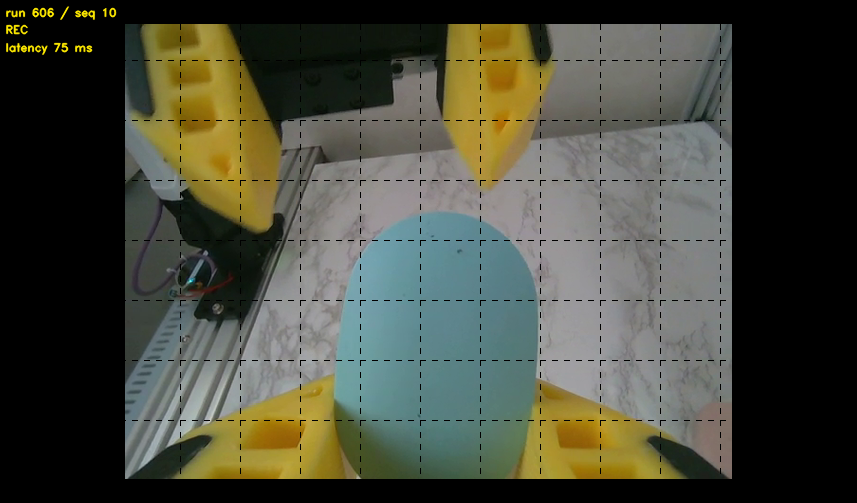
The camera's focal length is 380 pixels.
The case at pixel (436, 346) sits 0.073 m from the camera.
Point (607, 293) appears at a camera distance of 0.432 m.
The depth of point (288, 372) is 0.417 m.
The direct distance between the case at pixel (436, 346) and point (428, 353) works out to 0.002 m.
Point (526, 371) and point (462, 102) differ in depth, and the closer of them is point (526, 371).
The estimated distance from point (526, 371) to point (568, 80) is 0.710 m.
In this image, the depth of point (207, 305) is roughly 0.489 m.
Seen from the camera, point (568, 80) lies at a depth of 0.658 m.
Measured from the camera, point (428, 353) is 0.073 m away.
